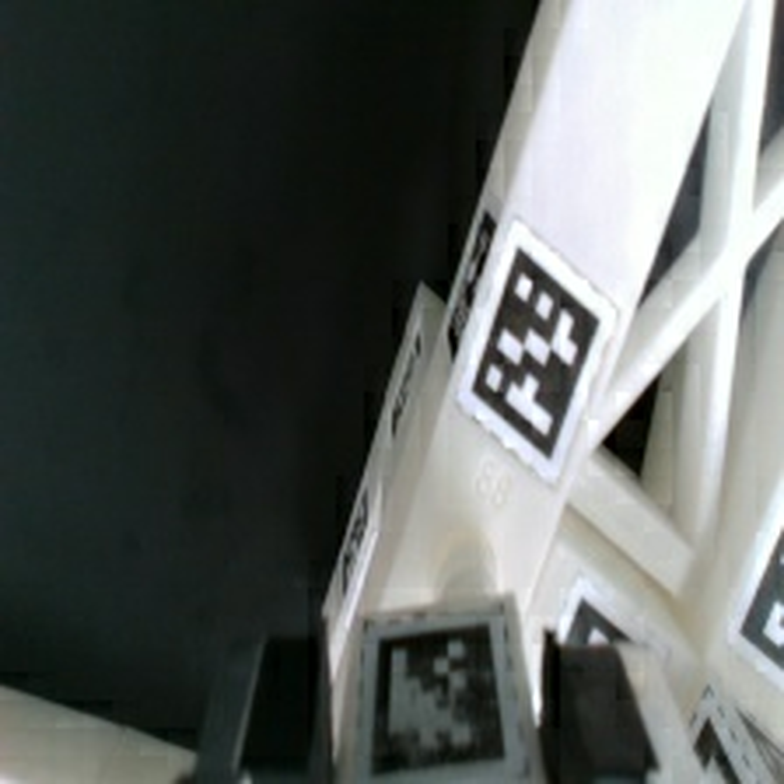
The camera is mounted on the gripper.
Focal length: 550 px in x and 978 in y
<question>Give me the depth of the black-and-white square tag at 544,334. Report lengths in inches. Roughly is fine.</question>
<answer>About 5 in.</answer>
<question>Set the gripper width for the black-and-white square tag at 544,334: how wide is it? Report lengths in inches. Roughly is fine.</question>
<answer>About 1 in.</answer>
